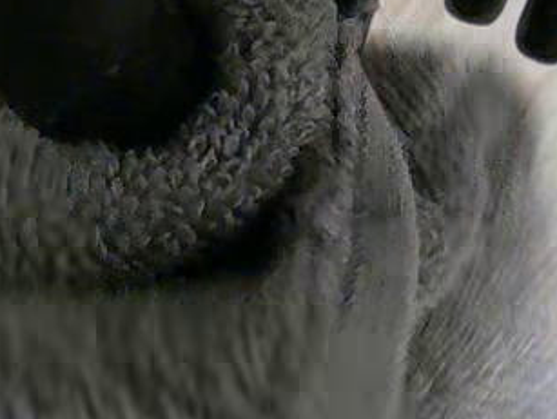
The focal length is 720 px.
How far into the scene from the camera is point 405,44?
63.0cm

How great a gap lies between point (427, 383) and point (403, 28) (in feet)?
1.012

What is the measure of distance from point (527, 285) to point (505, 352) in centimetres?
5.6

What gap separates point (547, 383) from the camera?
0.548 m

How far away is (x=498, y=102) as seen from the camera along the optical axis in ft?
1.997

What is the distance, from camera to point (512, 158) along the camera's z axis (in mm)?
598

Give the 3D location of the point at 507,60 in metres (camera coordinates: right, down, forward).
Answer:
(0.196, -0.128, 0.618)

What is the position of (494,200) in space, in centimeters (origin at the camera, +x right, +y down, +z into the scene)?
(17.7, -0.7, 59.2)

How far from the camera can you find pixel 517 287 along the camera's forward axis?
0.572 metres

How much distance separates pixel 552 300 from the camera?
0.562 m

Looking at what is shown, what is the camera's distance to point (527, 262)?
575 millimetres

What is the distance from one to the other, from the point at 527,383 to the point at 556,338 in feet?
0.136

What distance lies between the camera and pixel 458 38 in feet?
2.058

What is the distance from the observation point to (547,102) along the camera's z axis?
0.600m

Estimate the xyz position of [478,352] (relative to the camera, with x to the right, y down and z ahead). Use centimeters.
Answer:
(15.8, 11.4, 56.9)
